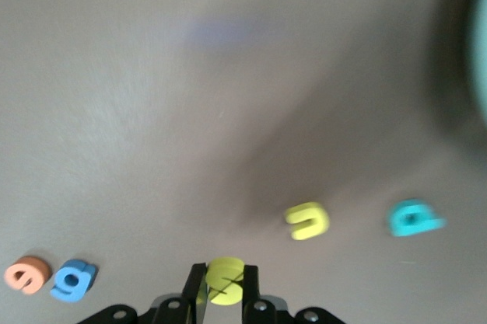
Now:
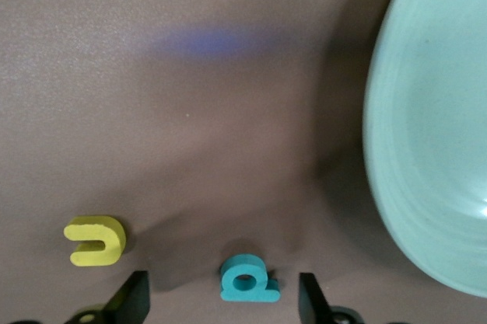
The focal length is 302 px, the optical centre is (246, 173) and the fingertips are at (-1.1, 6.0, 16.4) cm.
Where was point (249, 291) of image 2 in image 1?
[416, 225]
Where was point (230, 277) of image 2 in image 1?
[396, 219]
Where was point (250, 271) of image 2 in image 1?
[410, 210]
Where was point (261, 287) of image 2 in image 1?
[424, 219]
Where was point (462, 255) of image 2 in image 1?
out of view
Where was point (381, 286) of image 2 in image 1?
out of view
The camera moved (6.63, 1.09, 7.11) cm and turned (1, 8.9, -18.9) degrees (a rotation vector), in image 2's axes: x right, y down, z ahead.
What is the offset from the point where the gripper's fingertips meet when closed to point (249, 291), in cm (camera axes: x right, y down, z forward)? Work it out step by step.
Match in image 1: (416, 225)
Lens distortion: small
With the camera's turn undone = (416, 225) rotated by (-1, -8.9, 18.9) degrees = (336, 269)
Shift in x = 336 − 249 = 87 px
Pixels from centre = 336 − 246 = 90 px
Depth = (focal length × move right − pixels from centre × move ahead) ÷ shift = (302 × 6.63 − 90 × 7.11) ÷ 87 = (2002.26 − 639.9) ÷ 87 = 1362.36 ÷ 87 = 15.7 cm
Right of the camera = (x − centre x) × depth ÷ focal length = (249 − 246) × 15.7 ÷ 302 = 0.2 cm
Down from the camera = (y − centre y) × depth ÷ focal length = (291 − 173) × 15.7 ÷ 302 = 6.1 cm
From the fingertips = (right, down, depth) − fingertips = (0.2, 6.1, 15.7) − (-1.1, 6.0, 16.4) = (1.3, 0.1, -0.7) cm
If I closed now, would that point be between the fingertips? yes
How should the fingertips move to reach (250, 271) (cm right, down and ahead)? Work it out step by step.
Match in image 1: (410, 210)
Lens distortion: small
With the camera's turn undone = (410, 210) rotated by (-1, -8.9, 18.9) degrees = (335, 254)
Shift in x = 335 − 250 = 85 px
Pixels from centre = 335 − 246 = 89 px
Depth = (focal length × move right − pixels from centre × move ahead) ÷ shift = (302 × 6.63 − 89 × 7.11) ÷ 85 = (2002.26 − 632.79) ÷ 85 = 1369.47 ÷ 85 = 16.1 cm
Right of the camera = (x − centre x) × depth ÷ focal length = (250 − 246) × 16.1 ÷ 302 = 0.2 cm
Down from the camera = (y − centre y) × depth ÷ focal length = (271 − 173) × 16.1 ÷ 302 = 5.2 cm
From the fingertips = (right, down, depth) − fingertips = (0.2, 5.2, 16.1) − (-1.1, 6.0, 16.4) = (1.3, -0.8, -0.3) cm
If I closed now, would that point be between the fingertips? yes
